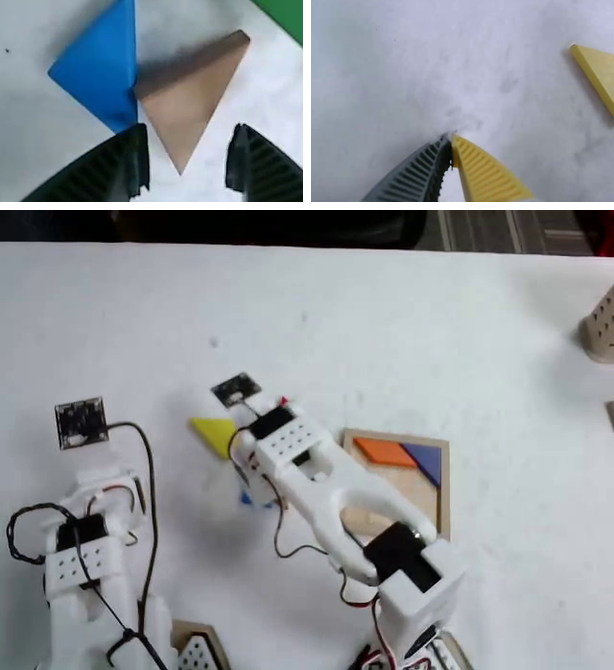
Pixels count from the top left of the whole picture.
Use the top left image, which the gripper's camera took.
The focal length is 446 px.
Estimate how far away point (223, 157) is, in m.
0.156
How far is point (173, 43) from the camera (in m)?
0.140
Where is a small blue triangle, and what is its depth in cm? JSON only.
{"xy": [103, 66], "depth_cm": 13.6}
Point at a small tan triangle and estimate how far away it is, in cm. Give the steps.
Position in the image: (189, 98)
Opposite edges: (150, 70), (217, 105)
Span in the image = √((217 − 150)² + (105 − 70)²) = 76 px
True span ≈ 2.5 cm
Depth = focal length × true span ÷ span in the image = 446 × 2.5 ÷ 76 = 14.7 cm
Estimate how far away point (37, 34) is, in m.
0.141
